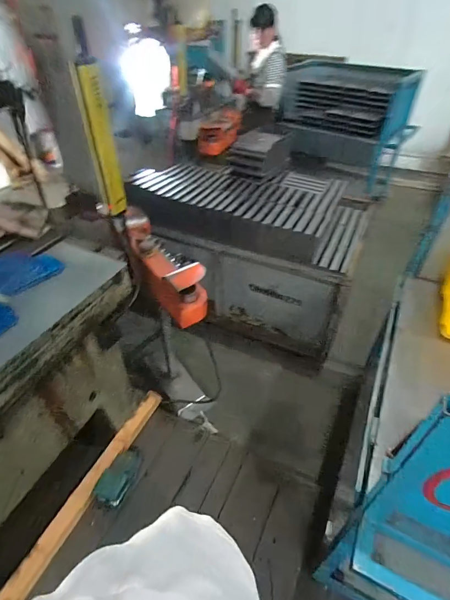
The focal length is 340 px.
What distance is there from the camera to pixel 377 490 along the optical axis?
2.261 feet

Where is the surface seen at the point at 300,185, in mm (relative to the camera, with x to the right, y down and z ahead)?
(375, -569, 1675)

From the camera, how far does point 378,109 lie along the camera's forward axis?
7.840 ft

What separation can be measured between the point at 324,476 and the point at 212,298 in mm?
973

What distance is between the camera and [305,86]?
8.007ft

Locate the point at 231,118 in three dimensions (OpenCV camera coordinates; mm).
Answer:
(45, -1182, 2193)

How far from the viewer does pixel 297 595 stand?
1.05 m

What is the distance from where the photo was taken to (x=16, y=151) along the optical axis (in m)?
2.03

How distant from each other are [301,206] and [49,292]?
43.23 inches

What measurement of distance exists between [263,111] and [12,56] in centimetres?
141.5

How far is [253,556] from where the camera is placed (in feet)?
3.67

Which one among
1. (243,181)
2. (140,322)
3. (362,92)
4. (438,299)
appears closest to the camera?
(438,299)

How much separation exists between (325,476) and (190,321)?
0.84m

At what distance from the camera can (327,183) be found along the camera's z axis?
1.73 metres

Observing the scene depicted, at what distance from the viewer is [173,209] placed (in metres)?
1.48

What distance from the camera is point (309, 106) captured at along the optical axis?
252.0 cm

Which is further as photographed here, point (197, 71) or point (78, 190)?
point (78, 190)

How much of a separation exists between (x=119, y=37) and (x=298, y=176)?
1328mm

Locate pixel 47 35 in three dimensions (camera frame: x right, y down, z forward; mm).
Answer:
(-1094, -1630, 2081)

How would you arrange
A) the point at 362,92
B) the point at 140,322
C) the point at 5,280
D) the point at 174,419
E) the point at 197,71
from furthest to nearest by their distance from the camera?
the point at 362,92 > the point at 197,71 > the point at 140,322 > the point at 174,419 > the point at 5,280

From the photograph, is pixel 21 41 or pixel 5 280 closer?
pixel 5 280

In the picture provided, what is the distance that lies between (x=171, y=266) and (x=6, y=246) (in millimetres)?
500

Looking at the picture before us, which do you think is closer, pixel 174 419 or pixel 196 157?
pixel 174 419
